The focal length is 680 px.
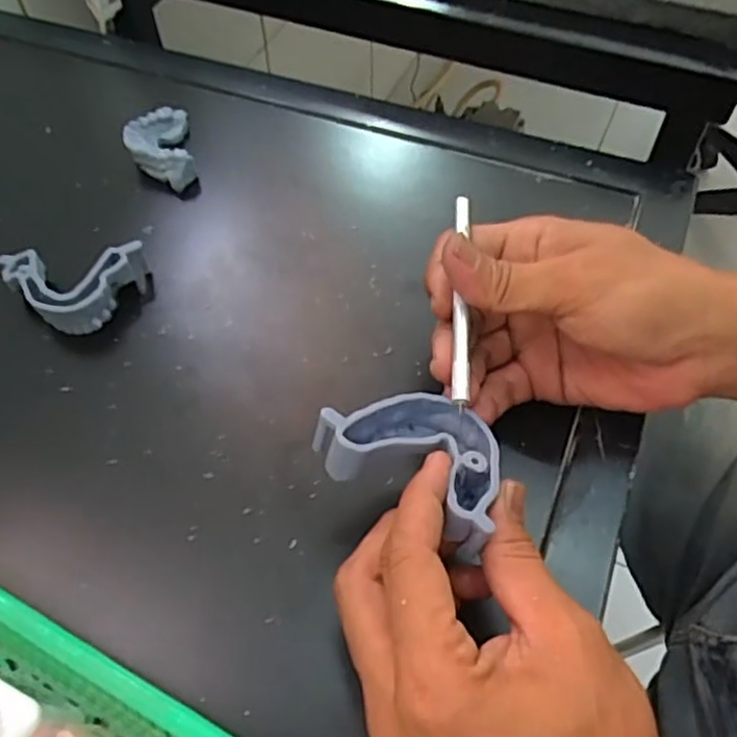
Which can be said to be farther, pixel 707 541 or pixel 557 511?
pixel 707 541

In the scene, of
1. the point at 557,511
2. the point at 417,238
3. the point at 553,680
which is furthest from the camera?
the point at 417,238

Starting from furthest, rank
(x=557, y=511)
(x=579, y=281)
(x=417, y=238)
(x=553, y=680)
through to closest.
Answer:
1. (x=417, y=238)
2. (x=557, y=511)
3. (x=579, y=281)
4. (x=553, y=680)

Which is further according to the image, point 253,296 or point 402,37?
point 402,37

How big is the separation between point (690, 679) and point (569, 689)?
0.255m

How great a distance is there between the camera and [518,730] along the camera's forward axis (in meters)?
0.207

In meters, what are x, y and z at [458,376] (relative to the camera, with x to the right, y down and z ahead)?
(0.039, 0.003, 0.296)

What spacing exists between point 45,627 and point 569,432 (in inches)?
9.91

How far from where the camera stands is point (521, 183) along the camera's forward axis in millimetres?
458

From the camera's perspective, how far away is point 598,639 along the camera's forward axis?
231 millimetres

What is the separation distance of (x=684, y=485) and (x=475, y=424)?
0.279m

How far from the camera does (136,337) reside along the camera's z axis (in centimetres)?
38.7

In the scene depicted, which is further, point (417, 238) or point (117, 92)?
point (117, 92)

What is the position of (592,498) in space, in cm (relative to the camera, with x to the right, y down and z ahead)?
(10.8, 6.3, 33.1)

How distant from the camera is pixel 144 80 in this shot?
1.722 feet

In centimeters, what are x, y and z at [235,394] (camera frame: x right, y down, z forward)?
(-7.2, 1.4, 36.9)

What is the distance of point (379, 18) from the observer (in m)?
0.494

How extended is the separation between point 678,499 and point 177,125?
444 millimetres

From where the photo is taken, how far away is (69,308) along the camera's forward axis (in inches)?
14.74

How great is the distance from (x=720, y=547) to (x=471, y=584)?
0.900 feet

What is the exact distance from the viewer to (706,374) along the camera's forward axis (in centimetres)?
31.0

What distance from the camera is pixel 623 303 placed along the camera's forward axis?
29.1 cm

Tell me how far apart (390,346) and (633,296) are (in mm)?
137
